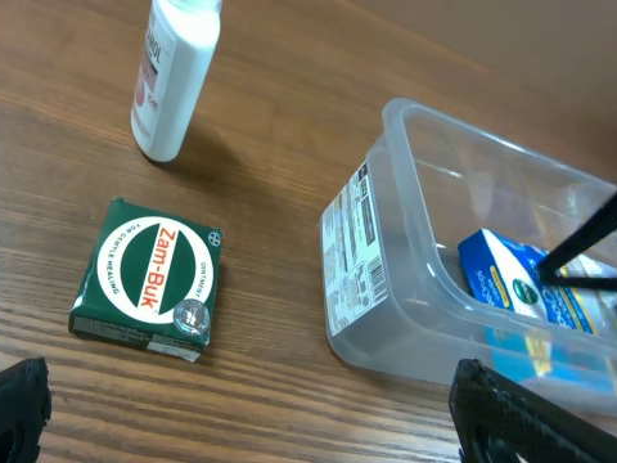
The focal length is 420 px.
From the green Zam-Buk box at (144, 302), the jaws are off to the right as seen in the photo.
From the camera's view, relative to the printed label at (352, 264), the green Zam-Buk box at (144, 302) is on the left.
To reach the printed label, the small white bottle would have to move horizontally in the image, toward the right.
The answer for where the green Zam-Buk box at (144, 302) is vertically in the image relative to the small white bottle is down.
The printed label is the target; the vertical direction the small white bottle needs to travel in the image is down.
